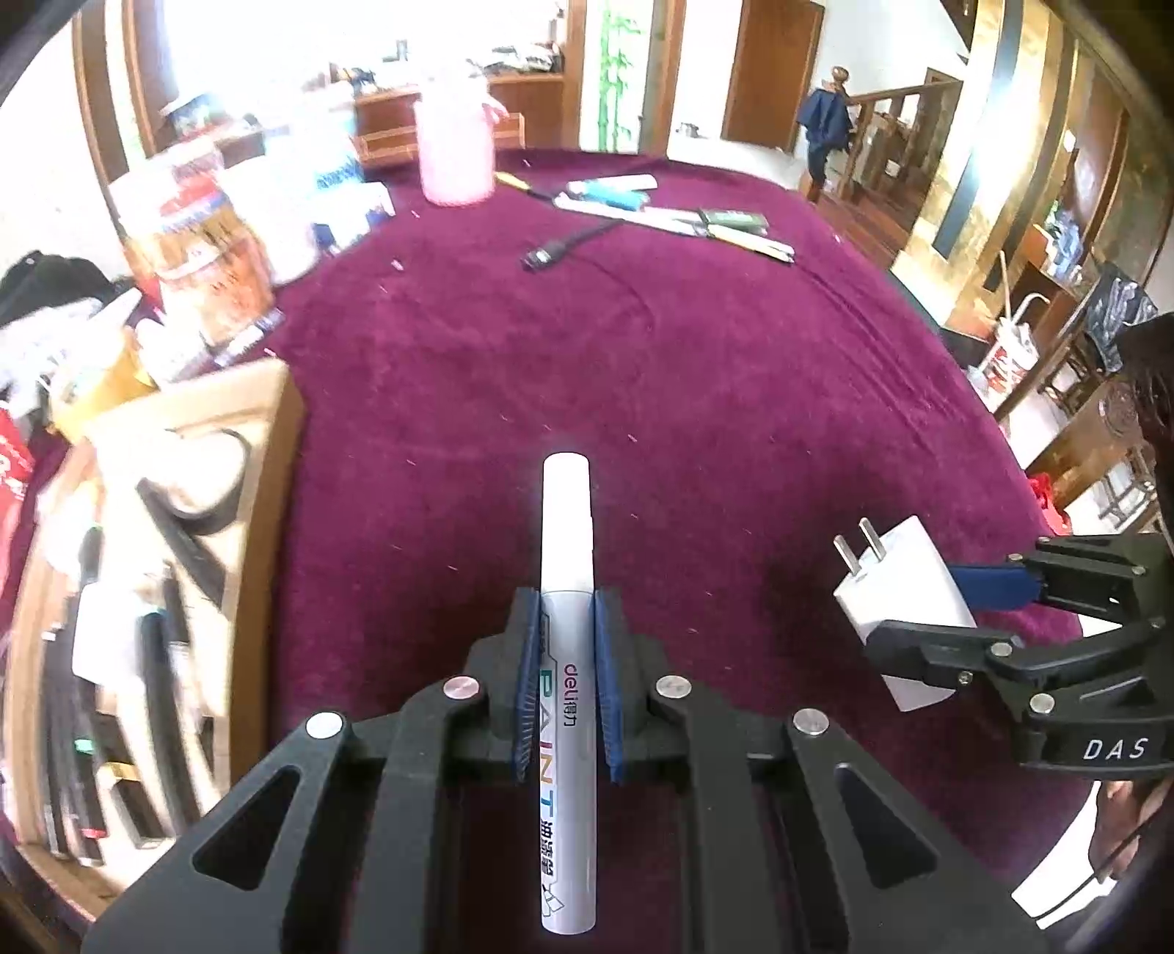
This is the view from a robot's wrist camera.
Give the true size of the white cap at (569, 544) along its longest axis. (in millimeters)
Around 40 mm, longest side.
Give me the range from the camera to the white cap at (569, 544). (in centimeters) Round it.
Estimated at 12 cm.
